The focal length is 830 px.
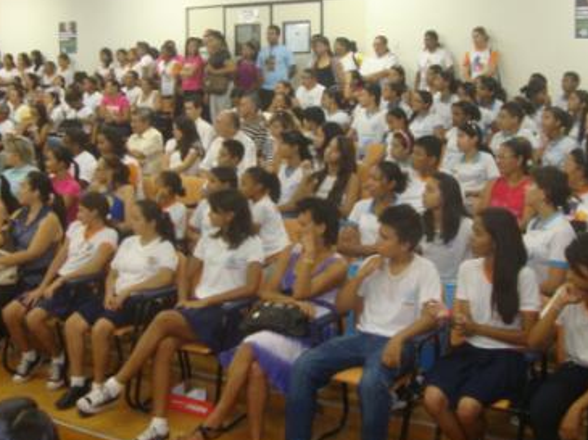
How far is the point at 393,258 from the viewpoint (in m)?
4.01

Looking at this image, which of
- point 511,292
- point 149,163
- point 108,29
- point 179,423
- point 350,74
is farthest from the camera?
point 108,29

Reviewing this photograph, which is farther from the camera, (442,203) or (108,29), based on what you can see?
(108,29)

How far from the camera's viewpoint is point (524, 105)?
816cm

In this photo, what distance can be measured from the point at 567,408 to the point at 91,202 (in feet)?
9.71

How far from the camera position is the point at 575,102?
27.5 ft

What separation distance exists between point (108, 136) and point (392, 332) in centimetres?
330

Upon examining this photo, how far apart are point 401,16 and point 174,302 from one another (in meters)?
8.15

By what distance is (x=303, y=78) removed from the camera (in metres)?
10.5

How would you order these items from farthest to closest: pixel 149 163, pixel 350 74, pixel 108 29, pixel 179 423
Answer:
pixel 108 29, pixel 350 74, pixel 149 163, pixel 179 423

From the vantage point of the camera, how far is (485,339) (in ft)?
12.4

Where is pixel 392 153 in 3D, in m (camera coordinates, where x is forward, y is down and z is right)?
(6.30, -0.51, 0.75)

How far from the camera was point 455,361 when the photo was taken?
12.3 feet

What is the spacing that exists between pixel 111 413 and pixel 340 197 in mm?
2385

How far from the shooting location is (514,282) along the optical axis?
12.2 feet

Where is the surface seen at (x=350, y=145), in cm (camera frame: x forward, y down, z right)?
(619, -56, 42)

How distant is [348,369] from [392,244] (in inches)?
24.6

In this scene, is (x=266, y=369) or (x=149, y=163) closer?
(x=266, y=369)

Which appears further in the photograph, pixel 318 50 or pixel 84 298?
pixel 318 50

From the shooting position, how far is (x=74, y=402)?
473 cm

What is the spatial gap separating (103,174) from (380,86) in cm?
483

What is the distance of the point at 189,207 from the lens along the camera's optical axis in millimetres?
6527

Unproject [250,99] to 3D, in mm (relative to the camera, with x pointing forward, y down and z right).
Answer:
(7770, -1144, -412)
